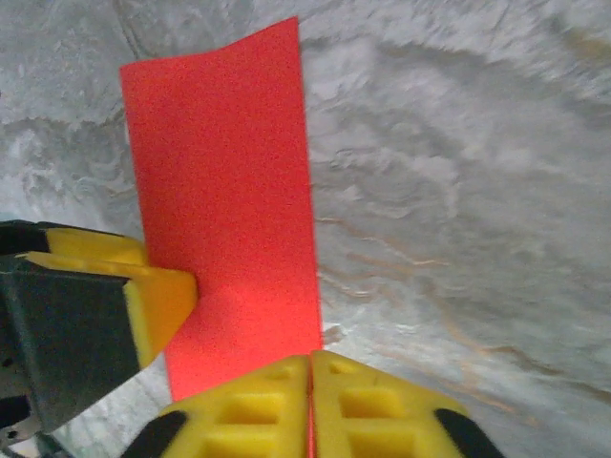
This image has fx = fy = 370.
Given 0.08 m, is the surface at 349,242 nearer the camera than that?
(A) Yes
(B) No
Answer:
B
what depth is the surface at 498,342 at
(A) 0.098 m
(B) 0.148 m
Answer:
A
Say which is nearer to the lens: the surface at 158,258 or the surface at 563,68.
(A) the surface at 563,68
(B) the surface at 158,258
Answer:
A
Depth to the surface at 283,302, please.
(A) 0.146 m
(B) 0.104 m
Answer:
A
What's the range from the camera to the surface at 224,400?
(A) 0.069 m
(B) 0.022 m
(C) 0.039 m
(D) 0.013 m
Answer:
A
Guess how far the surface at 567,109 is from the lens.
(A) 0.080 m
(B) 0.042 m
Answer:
A
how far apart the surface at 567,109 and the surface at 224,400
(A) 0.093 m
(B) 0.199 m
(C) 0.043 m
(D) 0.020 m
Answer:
A
